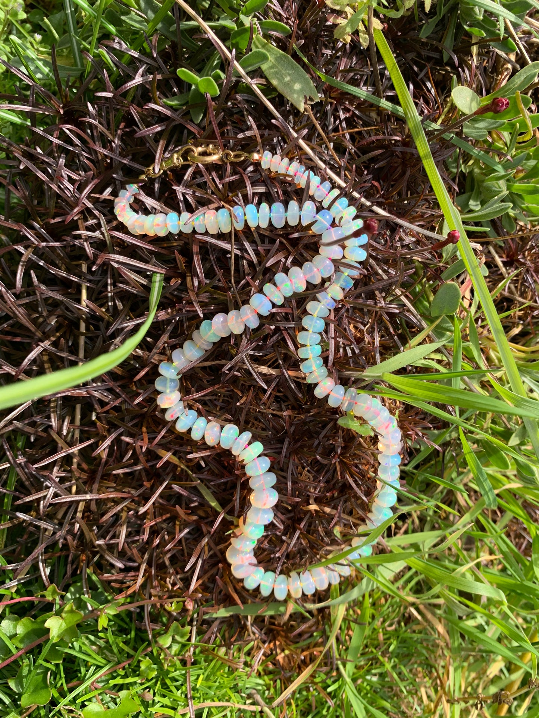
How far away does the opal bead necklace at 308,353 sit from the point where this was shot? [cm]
Depth: 18.7 centimetres.

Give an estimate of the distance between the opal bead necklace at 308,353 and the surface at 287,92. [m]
Somewhere around 0.071 metres.

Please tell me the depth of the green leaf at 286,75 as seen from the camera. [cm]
That's 18.2 centimetres.

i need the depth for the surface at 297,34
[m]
The surface at 297,34 sits about 0.188 metres away.

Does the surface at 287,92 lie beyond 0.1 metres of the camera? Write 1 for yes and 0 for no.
1

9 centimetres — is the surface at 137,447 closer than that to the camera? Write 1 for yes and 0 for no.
0

